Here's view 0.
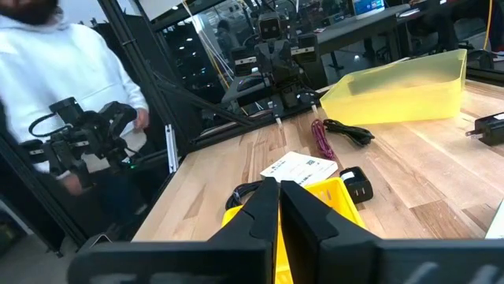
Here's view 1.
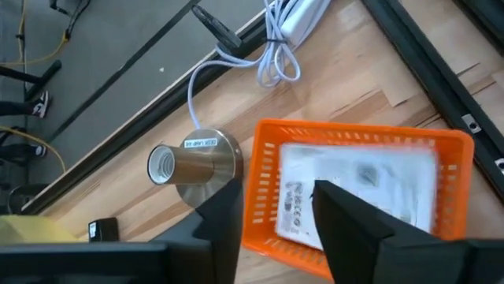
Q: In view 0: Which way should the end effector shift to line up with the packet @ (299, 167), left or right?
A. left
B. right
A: B. right
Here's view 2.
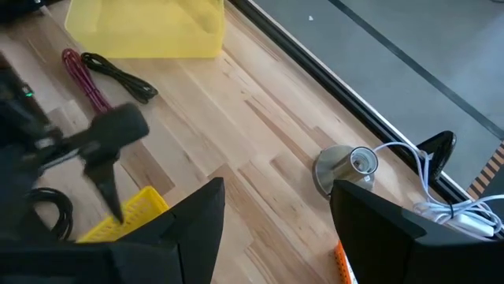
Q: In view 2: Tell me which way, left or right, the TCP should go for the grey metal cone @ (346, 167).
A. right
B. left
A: A. right
